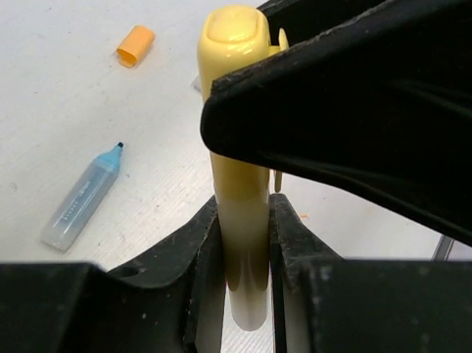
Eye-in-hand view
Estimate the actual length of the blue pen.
10.1 centimeters.
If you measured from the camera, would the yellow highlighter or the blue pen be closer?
The yellow highlighter.
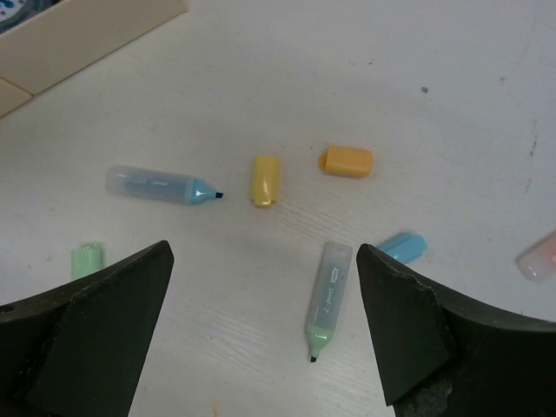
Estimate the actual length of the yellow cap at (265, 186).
4.4 centimeters.
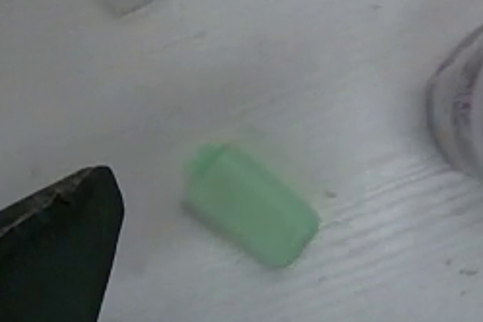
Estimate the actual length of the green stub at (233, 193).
4.5 centimeters.
